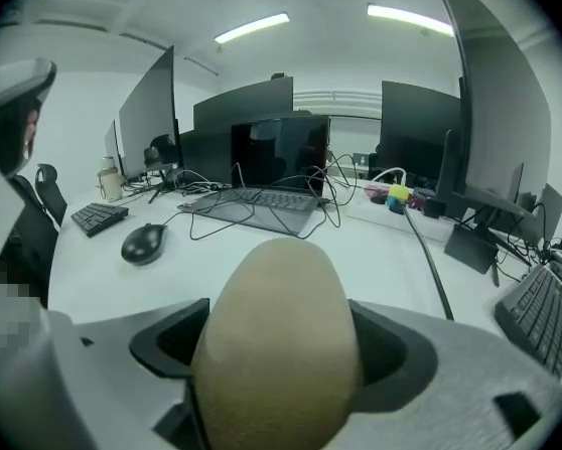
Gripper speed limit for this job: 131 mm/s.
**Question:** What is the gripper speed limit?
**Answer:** The gripper speed limit is 131 mm/s.

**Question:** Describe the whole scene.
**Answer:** A wide-angle view shows a white office desk with a laptop, several dark monitors, keyboards, a mouse and tangled cables. In the foreground, a smooth, rounded brownish object sits between the grey and black parts of a gripper. Bright strip lights hang from the white ceiling.

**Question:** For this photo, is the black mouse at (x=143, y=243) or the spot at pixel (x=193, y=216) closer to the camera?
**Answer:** The black mouse at (x=143, y=243)

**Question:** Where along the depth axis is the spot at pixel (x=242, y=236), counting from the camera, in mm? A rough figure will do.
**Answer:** 234 mm

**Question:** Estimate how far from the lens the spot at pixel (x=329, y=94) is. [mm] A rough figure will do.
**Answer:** 2240 mm

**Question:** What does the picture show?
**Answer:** A gripper holds a rounded, brownish object over a white desk with computer equipment and loose cables.

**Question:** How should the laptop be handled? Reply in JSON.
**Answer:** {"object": "laptop", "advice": "Clear the loose cables first, then lift it by its base with steady support and avoid pressing on the screen."}

